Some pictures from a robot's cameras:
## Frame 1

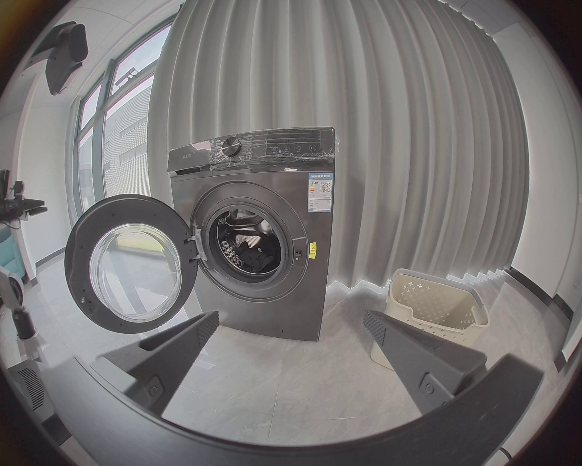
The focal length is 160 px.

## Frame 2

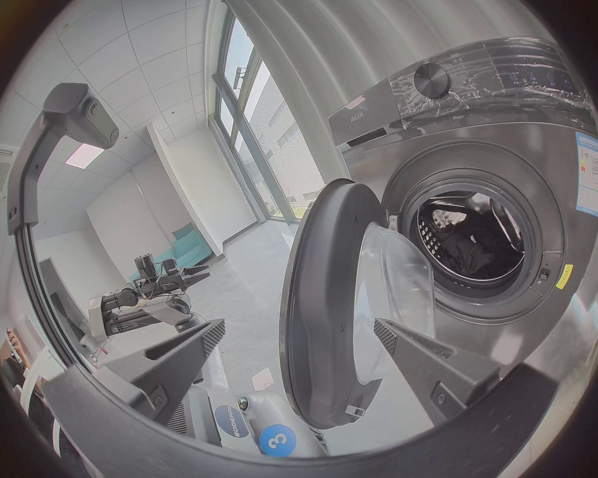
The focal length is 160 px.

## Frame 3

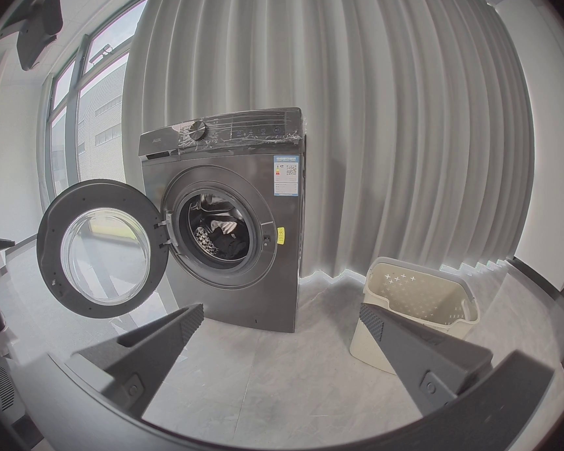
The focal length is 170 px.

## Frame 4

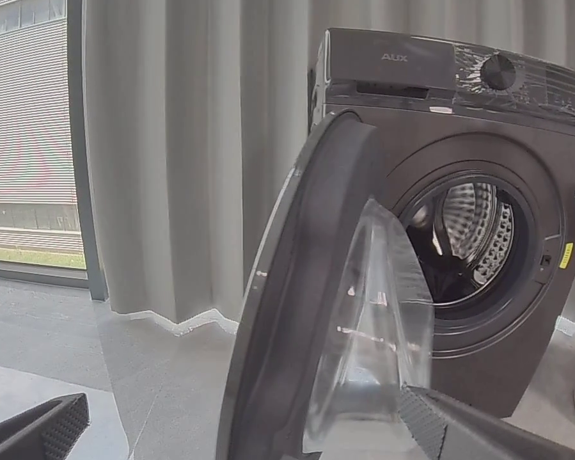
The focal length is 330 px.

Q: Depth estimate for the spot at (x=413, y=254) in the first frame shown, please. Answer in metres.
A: The depth is 0.86 m.
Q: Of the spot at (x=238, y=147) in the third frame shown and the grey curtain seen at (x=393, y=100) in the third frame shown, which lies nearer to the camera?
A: The spot at (x=238, y=147) in the third frame shown is closer.
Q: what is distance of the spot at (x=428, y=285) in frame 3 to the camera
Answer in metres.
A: Close to 0.51 m.
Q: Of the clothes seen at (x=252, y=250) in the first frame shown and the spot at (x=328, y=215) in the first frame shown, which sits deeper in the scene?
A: The clothes seen at (x=252, y=250) in the first frame shown.
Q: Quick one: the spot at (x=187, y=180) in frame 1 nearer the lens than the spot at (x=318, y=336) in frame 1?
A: Yes
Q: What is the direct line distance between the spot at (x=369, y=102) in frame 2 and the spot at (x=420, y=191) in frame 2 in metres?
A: It comes to 0.21 m.
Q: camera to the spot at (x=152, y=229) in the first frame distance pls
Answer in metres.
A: Roughly 0.39 m.
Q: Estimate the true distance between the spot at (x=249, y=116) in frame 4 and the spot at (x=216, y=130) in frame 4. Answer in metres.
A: I'd say 0.11 m.
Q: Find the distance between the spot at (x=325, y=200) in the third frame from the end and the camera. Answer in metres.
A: Its depth is about 0.19 m.
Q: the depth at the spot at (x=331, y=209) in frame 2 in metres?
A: 0.17 m from the camera.
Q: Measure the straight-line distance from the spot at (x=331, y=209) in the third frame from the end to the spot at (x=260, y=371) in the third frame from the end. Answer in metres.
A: Estimated: 0.91 m.
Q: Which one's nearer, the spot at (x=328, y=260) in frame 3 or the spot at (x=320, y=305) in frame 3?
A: Pretty sure it's the spot at (x=320, y=305) in frame 3.
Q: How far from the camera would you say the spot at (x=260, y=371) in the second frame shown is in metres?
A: 0.68 m.
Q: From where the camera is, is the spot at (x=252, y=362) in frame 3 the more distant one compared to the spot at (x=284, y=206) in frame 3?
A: Yes
